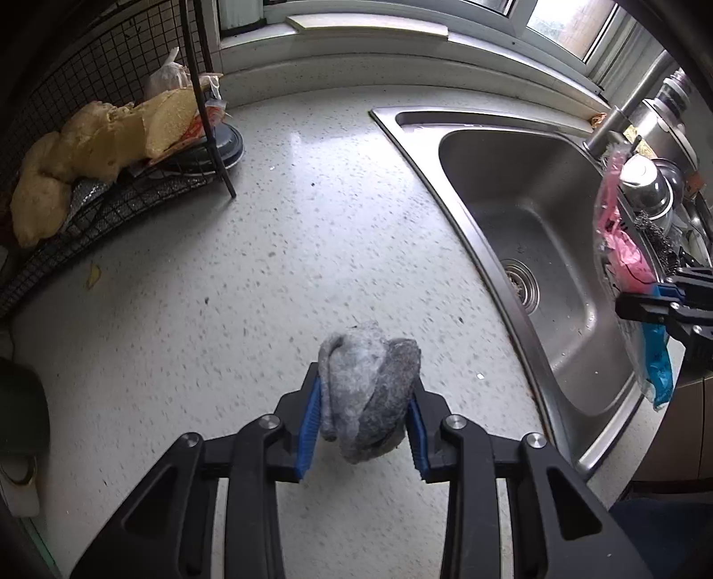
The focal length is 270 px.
I want to know how far the speckled counter seen at (268, 267) is from the camera. In millimetres, please. Number only.
166
Find the distance between the surface at (378, 271) and the surface at (239, 305). In millimetres, please. Number only.
90
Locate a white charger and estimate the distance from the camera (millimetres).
No white charger in view
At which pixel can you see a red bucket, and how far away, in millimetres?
Not in this picture
crumpled grey cloth wad visible? True or false?
True
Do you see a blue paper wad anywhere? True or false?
False
Need depth of the surface at (525, 488) from the camera. In millimetres, please. Number only.
48
